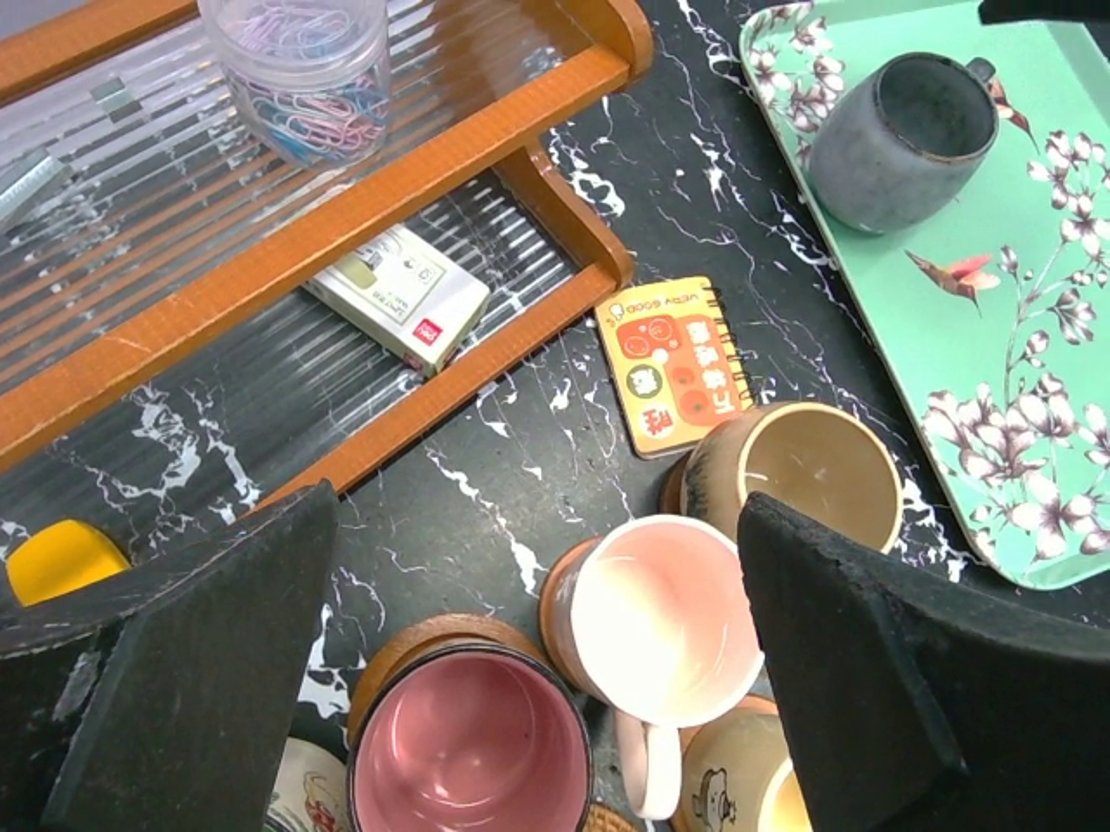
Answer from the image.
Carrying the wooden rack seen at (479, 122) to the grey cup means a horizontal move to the right in the frame.
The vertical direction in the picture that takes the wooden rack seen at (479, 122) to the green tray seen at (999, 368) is down.
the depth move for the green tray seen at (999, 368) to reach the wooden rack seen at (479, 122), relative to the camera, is closer
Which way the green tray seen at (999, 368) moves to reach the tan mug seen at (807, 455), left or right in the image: left.
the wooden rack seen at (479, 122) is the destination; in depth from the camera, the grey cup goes closer
